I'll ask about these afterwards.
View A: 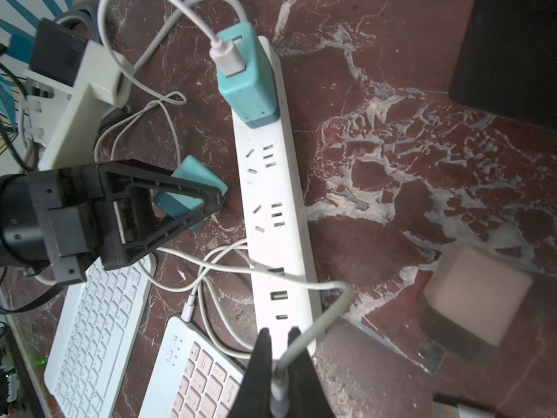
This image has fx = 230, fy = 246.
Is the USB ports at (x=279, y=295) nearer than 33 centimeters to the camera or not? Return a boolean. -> True
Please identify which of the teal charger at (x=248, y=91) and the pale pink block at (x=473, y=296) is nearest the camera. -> The nearer one is the pale pink block.
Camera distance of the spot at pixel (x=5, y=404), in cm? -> Somewhere near 36 centimeters.
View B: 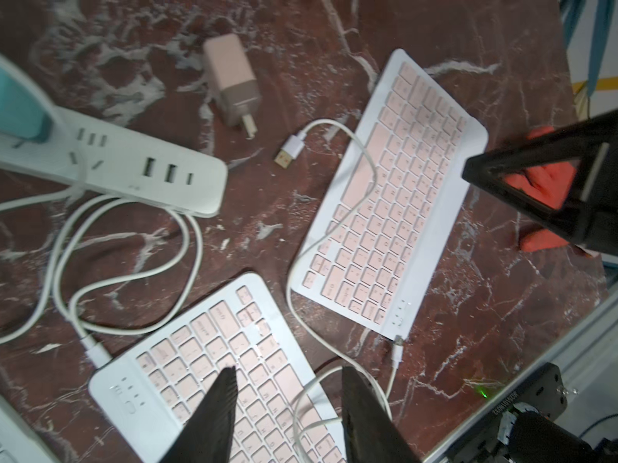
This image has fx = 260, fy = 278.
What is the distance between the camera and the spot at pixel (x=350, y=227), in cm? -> About 26 centimeters.
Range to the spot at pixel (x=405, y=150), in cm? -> 28 centimeters from the camera.
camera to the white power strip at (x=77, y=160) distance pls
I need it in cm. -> It's about 15 centimeters away.
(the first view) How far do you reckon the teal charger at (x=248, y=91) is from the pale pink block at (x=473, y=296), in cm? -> roughly 15 centimeters
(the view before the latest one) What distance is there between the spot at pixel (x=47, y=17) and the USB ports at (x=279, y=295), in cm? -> I get 66 centimeters.
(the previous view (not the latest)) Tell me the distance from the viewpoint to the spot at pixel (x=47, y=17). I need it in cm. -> 44 centimeters, roughly.
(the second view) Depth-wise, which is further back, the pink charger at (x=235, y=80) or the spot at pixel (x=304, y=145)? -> The spot at pixel (x=304, y=145), it's more distant.
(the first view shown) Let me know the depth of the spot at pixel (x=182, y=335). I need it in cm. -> 23 centimeters from the camera.
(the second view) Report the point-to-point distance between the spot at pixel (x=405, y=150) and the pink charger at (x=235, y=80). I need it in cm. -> Estimated: 18 centimeters.
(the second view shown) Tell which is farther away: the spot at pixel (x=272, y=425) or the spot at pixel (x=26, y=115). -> My answer is the spot at pixel (x=272, y=425).
